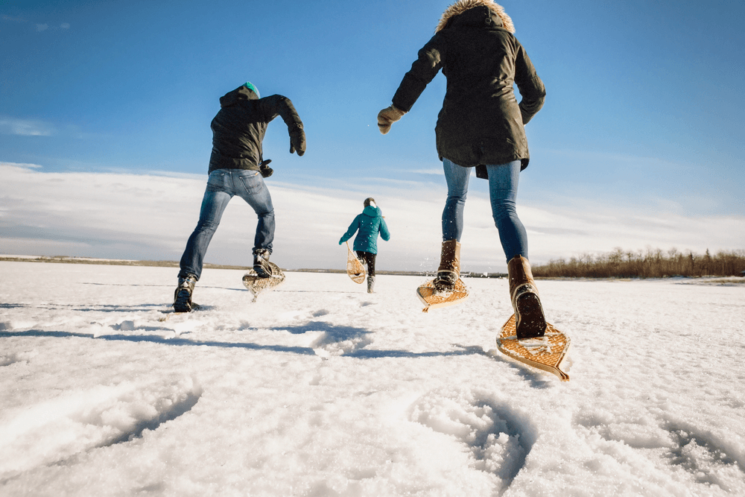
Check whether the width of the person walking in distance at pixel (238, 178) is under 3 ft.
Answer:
yep
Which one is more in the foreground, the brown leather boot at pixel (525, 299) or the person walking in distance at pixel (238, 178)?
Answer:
the brown leather boot
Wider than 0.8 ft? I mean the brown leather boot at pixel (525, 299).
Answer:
nope
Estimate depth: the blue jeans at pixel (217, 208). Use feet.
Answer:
9.3 ft
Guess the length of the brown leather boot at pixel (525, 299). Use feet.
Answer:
1.0 ft
